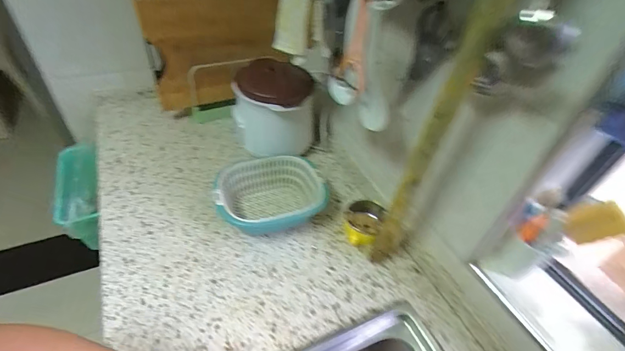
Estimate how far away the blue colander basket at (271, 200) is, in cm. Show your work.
Edges: (215, 206), (328, 184)
Physical span ≈ 26.0 cm
Span in pixels = √((328 - 215)² + (206 - 184)²) = 115 px
Focal length ≈ 330 px
Depth = focal length · physical span / span in pixels = 330 · 26.0 / 115 = 74.6 cm
